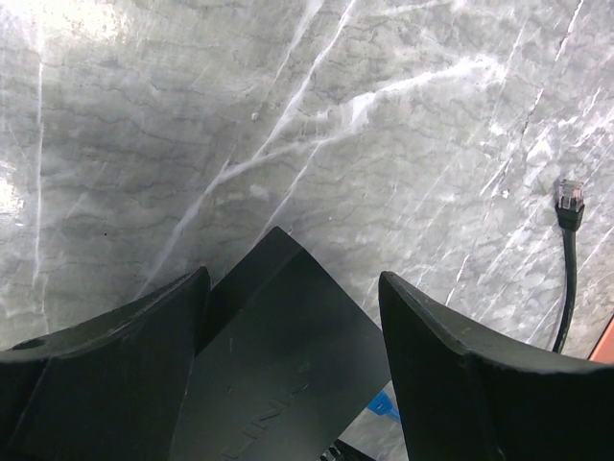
spatial distance point column 47, row 287 to point column 193, row 438 (inches) ... 3
spatial distance point column 405, row 182 to point column 258, row 98 (inches) ... 3
spatial distance point column 342, row 60 to point column 590, row 54 (inches) ... 7
depth of point column 258, row 98 (inches) ... 5
larger camera distance point column 405, row 182 or point column 590, row 54 ... point column 590, row 54
estimated depth of point column 193, row 438 (inches) ... 6
point column 342, row 60 depth estimate (inches) ... 6
